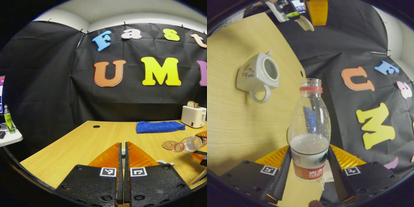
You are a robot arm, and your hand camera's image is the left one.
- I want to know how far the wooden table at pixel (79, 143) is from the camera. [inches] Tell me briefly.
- I'd say 15.6 inches.
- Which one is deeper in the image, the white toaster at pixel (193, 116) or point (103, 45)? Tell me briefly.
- Point (103, 45).
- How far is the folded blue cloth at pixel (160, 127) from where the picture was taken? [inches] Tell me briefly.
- Close to 19.4 inches.
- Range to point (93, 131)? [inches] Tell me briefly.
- It's about 21.9 inches away.
